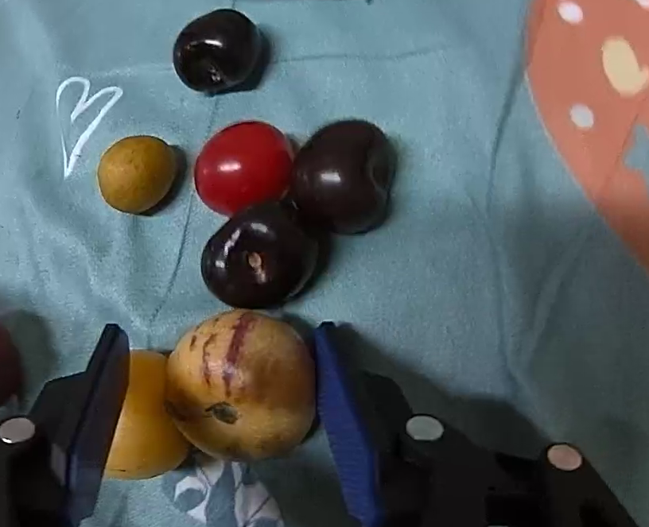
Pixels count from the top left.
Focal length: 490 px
The depth of the streaked yellow melon-like fruit near <241, 382> is 4.3 in.
Point <576, 209> lies at roughly 4.5 in from the camera.
By my estimate, point <578, 291> is 4.3 in from the camera.
Point <480, 133> appears at a camera distance of 5.0 in.
The distance between the lens and point <394, 478> is 3.0 in.
Out of point <8, 428> and point <639, 145>, closest to the camera is point <8, 428>.
The real-world distance between the streaked yellow melon-like fruit near <241, 382> and point <394, 478> is approximately 1.8 in.
The image puts point <622, 280> at a depth of 4.2 in.
